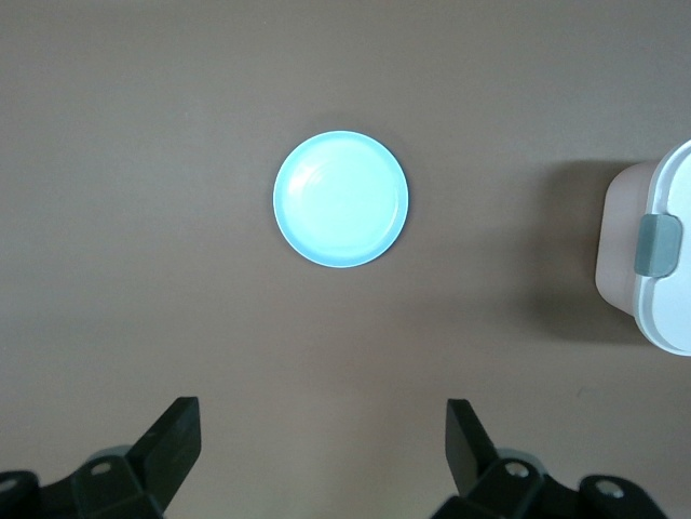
Question: dist the spot at [132, 137] to the spot at [515, 68] in m?
Answer: ~0.537 meters

Question: what is distance of the spot at [537, 396] to the camera
(in m)
Answer: ~0.623 meters

Question: Camera-to-spot at [540, 115] range in m?
Answer: ~0.562 meters

Question: What is the distance between the spot at [208, 24] and the spot at [540, 115], measured point to point in m?
Answer: ~0.465 meters

